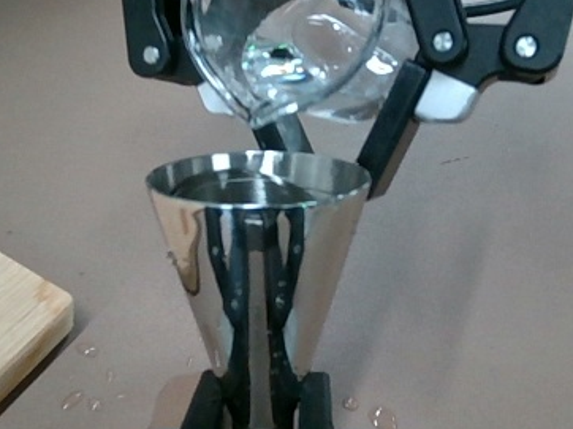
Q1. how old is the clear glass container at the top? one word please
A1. unknown

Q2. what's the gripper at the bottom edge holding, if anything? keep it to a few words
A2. a shiny metal cup

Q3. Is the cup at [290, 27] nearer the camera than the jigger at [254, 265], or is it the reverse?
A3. The jigger

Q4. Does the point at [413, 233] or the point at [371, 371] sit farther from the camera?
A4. The point at [413, 233]

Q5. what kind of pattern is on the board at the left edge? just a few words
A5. light wood grain

